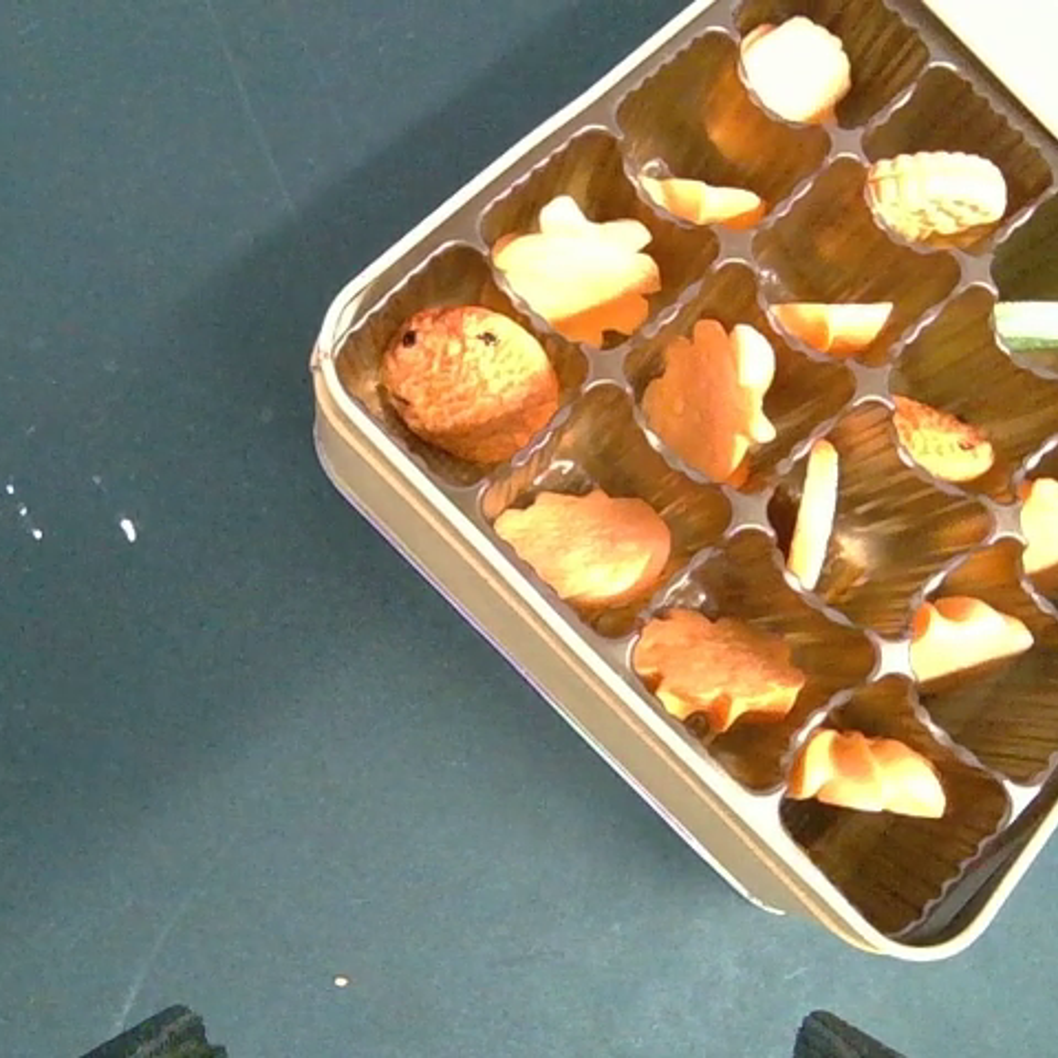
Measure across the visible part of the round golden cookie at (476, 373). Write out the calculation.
Real size ≈ 3.5 cm
Edge pixels: (417, 433), (524, 326)
Apparent size = √((524 - 417)² + (433 - 326)²) = 151 px
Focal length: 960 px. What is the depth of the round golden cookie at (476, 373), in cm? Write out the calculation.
Distance = focal length · real size / apparent size = 960 · 3.5 / 151 = 22.3 cm
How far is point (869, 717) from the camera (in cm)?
21.4
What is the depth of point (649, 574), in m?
0.21
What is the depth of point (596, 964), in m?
0.23
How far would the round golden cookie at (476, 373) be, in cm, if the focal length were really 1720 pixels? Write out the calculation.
Distance = focal length · real size / apparent size = 1720 · 3.5 / 151 = 39.9 cm
